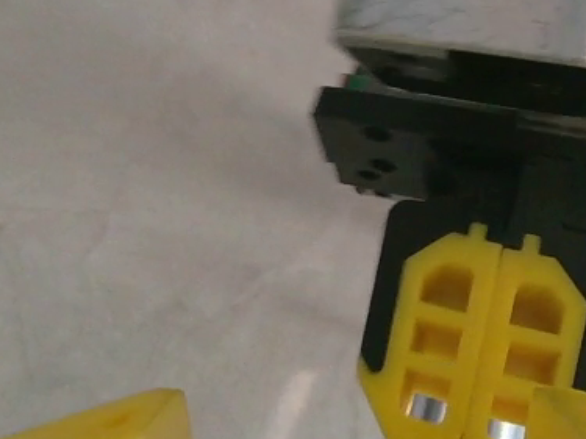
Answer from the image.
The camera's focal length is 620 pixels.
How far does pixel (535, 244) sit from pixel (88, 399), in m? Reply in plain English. From pixel (88, 399) to pixel (535, 244) it is 0.281m.
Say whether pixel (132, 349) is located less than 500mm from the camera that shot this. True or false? true
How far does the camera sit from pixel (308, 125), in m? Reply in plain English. The distance from the camera to pixel (308, 125) is 0.478m.
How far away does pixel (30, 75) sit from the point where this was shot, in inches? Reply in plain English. The depth of pixel (30, 75) is 15.1in.
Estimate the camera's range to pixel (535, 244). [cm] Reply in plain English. Pixel (535, 244) has a depth from the camera of 12.3cm.
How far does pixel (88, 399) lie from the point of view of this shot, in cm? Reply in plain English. The distance from the camera to pixel (88, 399) is 33.8cm.
